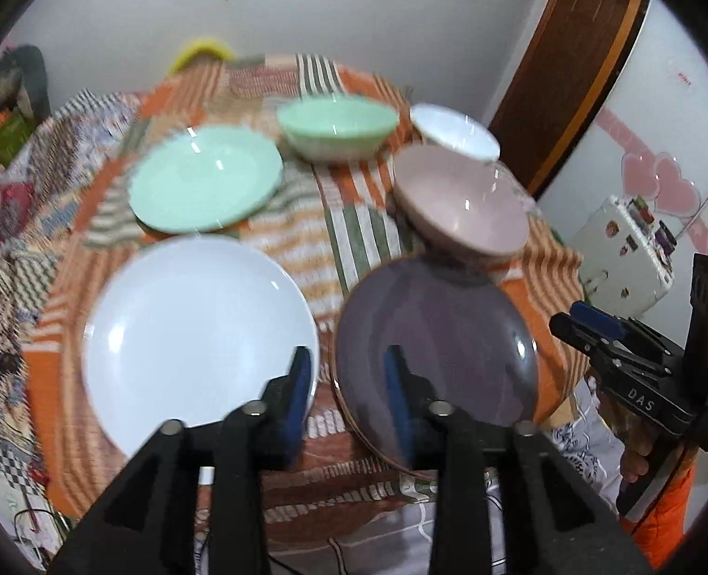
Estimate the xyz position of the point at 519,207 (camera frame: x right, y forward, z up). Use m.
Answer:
(0.189, 0.276, 0.090)

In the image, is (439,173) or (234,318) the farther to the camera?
(439,173)

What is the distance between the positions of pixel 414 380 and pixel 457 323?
6.08 inches

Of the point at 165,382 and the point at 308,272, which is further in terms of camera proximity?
the point at 308,272

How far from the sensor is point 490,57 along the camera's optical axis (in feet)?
4.534

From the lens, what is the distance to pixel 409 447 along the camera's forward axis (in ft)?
0.228

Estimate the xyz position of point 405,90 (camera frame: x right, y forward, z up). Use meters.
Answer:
(0.345, 1.525, 1.290)

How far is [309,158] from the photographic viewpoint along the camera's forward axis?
0.299m

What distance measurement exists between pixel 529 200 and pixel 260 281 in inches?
16.09

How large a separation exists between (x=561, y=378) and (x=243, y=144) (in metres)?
0.469

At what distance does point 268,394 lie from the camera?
86 mm

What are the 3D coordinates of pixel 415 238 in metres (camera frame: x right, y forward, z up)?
(0.059, 0.265, 0.047)

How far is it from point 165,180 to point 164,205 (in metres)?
0.046

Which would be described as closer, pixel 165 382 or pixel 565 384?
pixel 165 382

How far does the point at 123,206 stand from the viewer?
0.238 metres

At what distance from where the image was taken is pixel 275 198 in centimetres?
27.3

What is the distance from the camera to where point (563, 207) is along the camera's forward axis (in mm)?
1066

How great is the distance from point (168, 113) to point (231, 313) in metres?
0.538

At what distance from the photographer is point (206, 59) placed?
897 mm

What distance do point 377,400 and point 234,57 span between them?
1.565 metres

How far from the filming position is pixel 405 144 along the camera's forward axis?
0.369 meters

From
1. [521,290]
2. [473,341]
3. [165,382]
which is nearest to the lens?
[165,382]

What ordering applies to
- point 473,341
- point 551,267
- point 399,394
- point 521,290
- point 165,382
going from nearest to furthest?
point 399,394, point 165,382, point 473,341, point 521,290, point 551,267
